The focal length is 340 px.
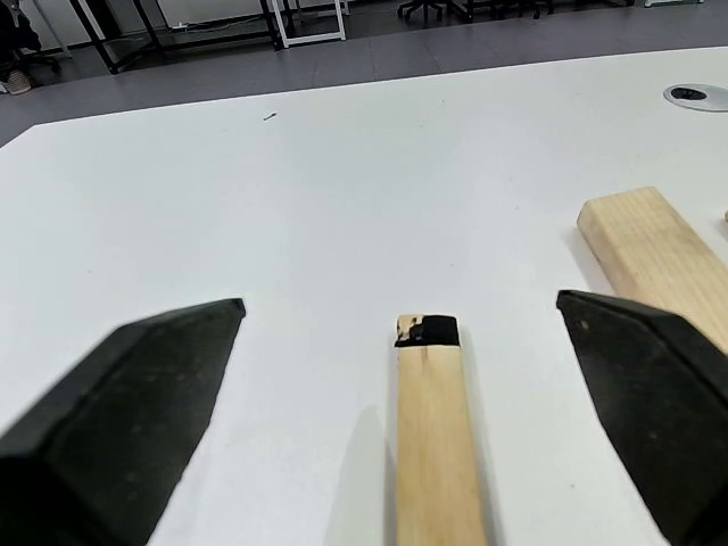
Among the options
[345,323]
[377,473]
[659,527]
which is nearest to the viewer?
[659,527]

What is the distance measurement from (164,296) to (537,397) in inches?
8.92

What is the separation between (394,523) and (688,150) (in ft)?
1.18

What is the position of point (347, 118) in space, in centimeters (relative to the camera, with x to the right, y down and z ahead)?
(-3.8, -19.0, 38.0)

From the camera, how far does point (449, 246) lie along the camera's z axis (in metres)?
0.23

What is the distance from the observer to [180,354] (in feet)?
0.23

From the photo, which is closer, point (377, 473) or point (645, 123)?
point (377, 473)

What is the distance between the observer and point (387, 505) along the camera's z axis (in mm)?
132

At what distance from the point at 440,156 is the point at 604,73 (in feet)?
0.85

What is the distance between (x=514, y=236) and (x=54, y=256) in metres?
0.34

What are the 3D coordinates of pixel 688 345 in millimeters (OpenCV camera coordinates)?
(53, 10, 60)

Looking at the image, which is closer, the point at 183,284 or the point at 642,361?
the point at 642,361

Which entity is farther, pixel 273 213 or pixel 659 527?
pixel 273 213

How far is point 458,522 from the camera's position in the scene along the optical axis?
0.363ft

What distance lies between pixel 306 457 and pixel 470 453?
0.07 m

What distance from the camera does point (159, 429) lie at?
0.06 m

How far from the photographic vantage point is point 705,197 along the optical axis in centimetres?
24.1

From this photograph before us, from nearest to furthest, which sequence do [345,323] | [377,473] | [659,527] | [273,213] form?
[659,527], [377,473], [345,323], [273,213]

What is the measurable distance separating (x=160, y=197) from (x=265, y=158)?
0.10 meters

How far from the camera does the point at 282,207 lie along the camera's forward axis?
0.923 ft

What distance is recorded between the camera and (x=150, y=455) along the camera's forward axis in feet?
0.20

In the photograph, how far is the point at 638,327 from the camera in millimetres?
67

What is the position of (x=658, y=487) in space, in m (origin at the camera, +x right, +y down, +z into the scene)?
(0.051, 0.036, 0.063)
